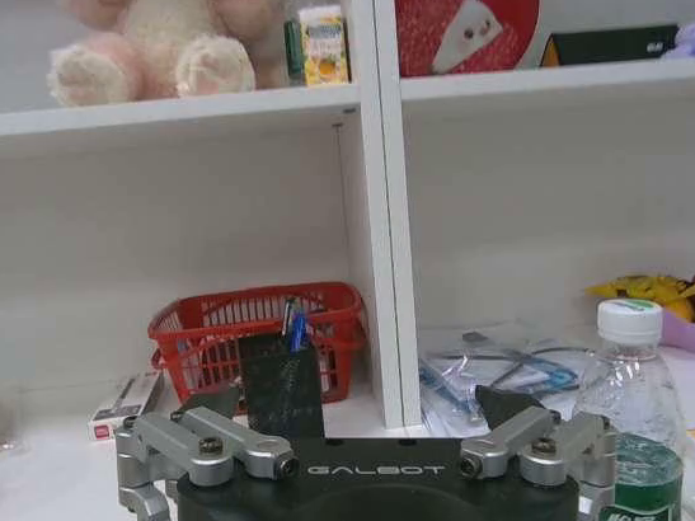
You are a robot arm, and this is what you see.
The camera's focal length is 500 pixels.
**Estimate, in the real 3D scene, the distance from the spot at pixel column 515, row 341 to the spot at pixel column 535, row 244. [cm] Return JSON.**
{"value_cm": 17.5}

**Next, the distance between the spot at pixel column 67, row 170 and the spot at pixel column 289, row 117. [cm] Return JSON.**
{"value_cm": 34.9}

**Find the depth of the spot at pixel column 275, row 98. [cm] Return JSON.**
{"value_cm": 45.1}

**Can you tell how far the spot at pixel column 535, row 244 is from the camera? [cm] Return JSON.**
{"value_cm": 75.5}

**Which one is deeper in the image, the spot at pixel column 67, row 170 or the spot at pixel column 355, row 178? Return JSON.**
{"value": "spot at pixel column 67, row 170"}

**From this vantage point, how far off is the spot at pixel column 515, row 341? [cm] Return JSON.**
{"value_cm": 65.4}

